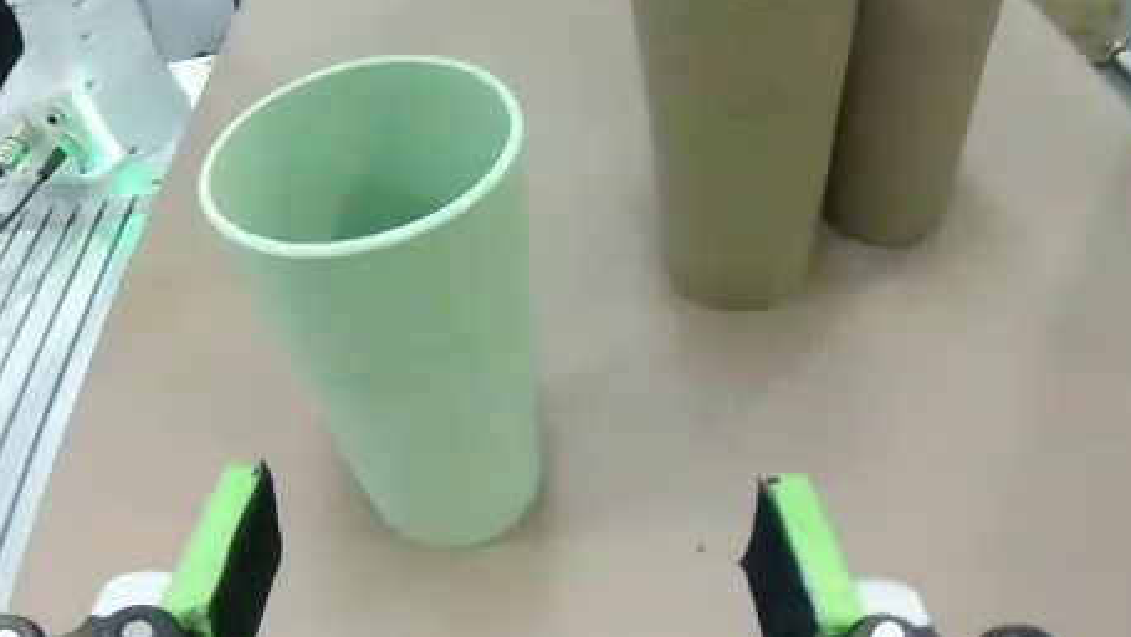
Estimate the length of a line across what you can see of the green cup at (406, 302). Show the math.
Physical size ≈ 7.4 cm
Edges: (263, 311), (531, 295)
Size in pixels = √((531 - 263)² + (311 - 295)²) = 268 px
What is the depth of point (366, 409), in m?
0.25
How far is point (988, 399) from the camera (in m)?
0.31
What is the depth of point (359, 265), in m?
0.21
